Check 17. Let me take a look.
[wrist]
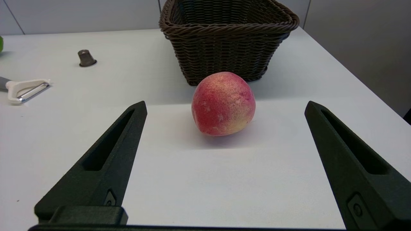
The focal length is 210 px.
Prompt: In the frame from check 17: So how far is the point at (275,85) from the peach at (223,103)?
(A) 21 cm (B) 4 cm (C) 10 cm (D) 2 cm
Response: (A)

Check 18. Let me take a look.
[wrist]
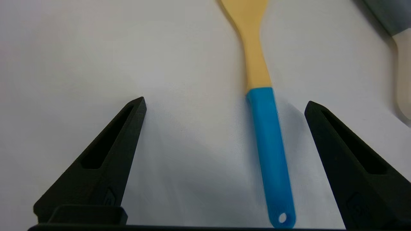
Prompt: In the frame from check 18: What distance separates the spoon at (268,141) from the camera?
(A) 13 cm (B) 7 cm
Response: (A)

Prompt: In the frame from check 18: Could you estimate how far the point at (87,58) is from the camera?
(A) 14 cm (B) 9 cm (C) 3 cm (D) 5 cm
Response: (A)

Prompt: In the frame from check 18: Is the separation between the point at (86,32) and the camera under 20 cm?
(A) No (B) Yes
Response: (B)

